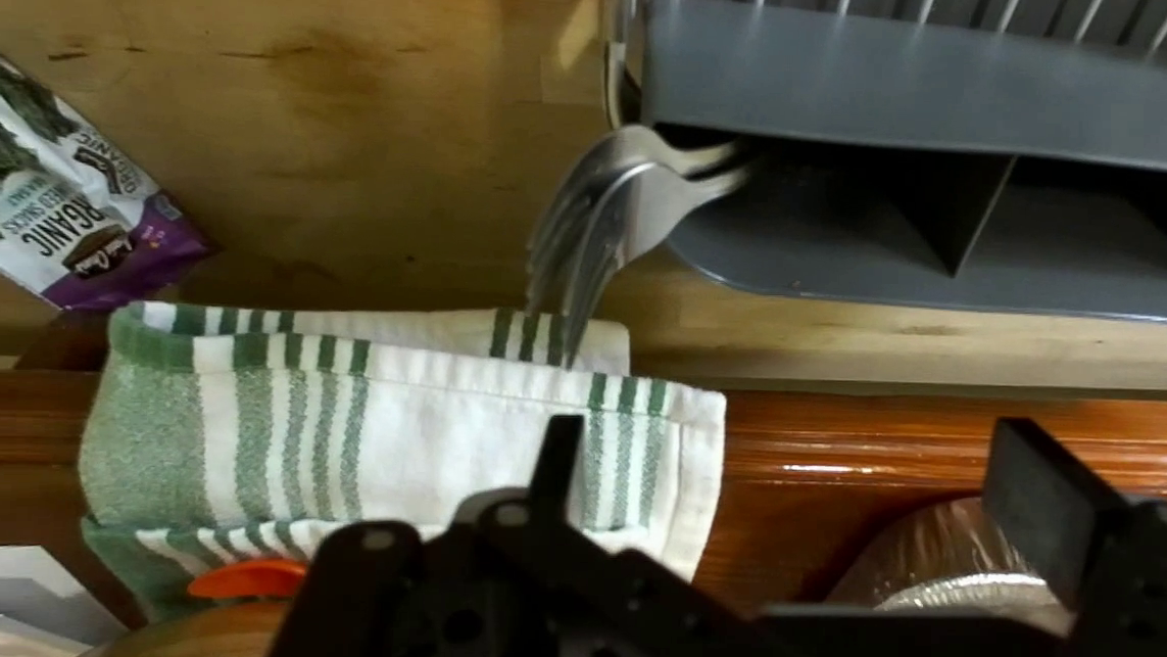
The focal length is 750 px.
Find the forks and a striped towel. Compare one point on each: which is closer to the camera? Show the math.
Forks: pixel (632, 189), depth ≈ 18.7 cm
Striped towel: pixel (442, 428), depth ≈ 28.4 cm
Compare the depths: 18.7 < 28.4
Closer: forks
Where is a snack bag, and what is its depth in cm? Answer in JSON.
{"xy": [76, 195], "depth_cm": 34.1}
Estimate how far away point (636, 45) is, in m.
0.25
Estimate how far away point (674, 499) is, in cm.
29.8
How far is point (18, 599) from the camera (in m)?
0.36
